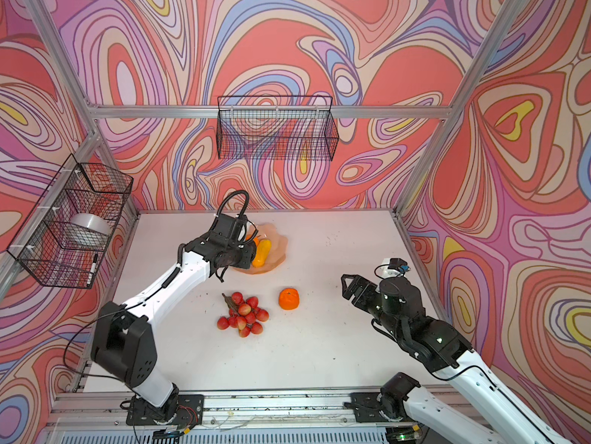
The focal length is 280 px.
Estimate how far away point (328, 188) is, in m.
1.197
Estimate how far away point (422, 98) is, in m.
0.925
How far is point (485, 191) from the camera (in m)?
0.804
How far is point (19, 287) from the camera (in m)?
0.665
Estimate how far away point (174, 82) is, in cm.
87.7
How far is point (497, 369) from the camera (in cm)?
76.6
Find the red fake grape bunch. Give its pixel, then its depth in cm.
(245, 315), 86.4 cm
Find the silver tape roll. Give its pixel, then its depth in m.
(86, 225), 0.754 m
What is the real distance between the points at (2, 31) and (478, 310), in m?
1.437
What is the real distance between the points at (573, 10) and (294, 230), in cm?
89.9
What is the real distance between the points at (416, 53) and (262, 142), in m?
0.535
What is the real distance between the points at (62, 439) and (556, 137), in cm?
138.4
